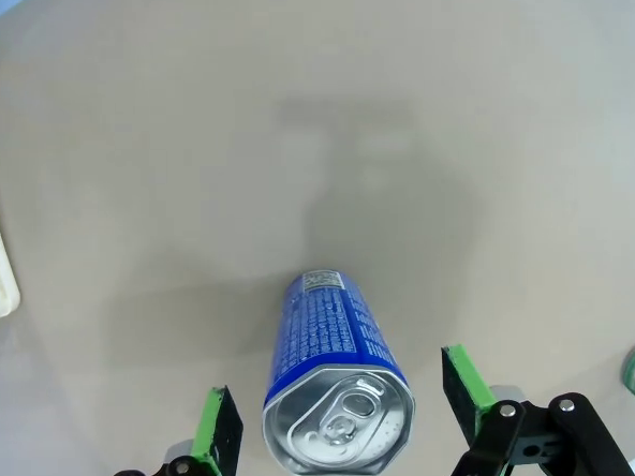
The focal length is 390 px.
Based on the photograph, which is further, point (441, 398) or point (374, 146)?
point (441, 398)

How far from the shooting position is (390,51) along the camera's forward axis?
8.35 inches

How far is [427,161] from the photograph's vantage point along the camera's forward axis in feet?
0.74

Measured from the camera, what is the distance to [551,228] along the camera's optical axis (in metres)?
0.24

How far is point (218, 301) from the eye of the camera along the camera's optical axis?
0.751ft

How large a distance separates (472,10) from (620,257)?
0.729ft

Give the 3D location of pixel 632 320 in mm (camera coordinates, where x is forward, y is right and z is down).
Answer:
(261, 282, 72)

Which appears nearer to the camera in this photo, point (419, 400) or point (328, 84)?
point (328, 84)

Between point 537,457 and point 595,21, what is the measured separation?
1.003 ft

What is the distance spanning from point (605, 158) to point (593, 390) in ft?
0.68

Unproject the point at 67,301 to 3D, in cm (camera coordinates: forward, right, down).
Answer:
(22.0, -16.7, 4.2)

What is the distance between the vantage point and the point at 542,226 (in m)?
0.24

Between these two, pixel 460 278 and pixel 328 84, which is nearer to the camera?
pixel 328 84

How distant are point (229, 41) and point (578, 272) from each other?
0.29 metres

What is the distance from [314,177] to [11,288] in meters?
0.23

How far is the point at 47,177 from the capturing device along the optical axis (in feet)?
0.68

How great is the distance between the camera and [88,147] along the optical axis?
8.11 inches

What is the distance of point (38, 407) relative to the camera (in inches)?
9.14

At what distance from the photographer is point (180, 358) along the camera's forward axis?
0.23m

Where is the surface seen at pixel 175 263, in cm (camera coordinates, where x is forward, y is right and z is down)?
(22.3, -8.5, 1.5)

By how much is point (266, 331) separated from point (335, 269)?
0.188 ft
